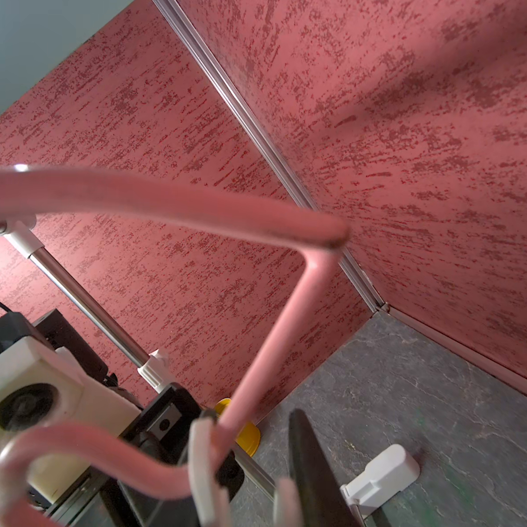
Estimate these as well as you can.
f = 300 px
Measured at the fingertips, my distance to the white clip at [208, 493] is three centimetres.
